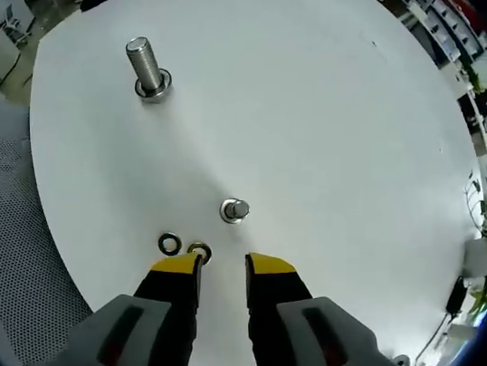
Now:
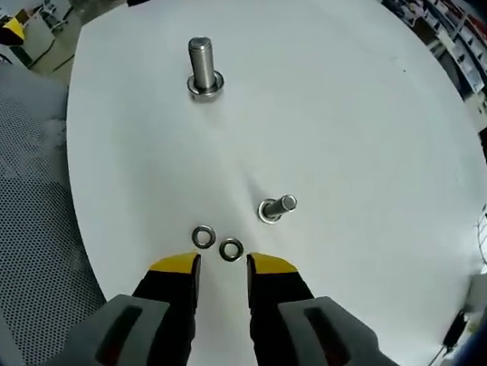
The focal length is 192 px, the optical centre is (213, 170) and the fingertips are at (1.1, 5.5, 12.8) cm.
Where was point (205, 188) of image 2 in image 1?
[165, 193]
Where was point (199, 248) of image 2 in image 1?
[167, 255]
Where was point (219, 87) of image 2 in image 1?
[167, 86]
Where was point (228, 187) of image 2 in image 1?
[187, 190]
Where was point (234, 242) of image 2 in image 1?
[200, 245]
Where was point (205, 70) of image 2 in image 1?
[148, 71]
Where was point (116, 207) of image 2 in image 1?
[84, 219]
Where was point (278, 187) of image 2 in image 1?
[240, 184]
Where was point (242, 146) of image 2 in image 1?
[197, 145]
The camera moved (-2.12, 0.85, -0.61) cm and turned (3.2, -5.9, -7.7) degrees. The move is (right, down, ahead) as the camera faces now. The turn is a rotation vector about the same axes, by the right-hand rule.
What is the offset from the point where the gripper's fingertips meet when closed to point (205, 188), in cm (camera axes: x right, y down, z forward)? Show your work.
Match in image 1: (165, 193)
Lens distortion: too large to triangulate
Depth by eye ≈ 16.7 cm
Right of the camera = (x − centre x) × depth ÷ focal length = (205 − 213) × 16.7 ÷ 192 = -0.7 cm
Down from the camera = (y − centre y) × depth ÷ focal length = (188 − 170) × 16.7 ÷ 192 = 1.6 cm
Offset = (right, down, depth) − fingertips = (-0.7, 1.6, 16.7) − (1.1, 5.5, 12.8) = (-1.8, -3.9, 3.9) cm
Would the fingertips close on that exact spot? no
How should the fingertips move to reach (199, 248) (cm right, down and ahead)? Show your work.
Match in image 1: (167, 255)
Lens distortion: too large to triangulate
Depth by eye ≈ 15.1 cm
Right of the camera ≈ -1.2 cm
Down from the camera ≈ 6.5 cm
Offset = (right, down, depth) − fingertips = (-1.2, 6.5, 15.1) − (1.1, 5.5, 12.8) = (-2.3, 1.0, 2.3) cm
Would the fingertips close on that exact spot? no
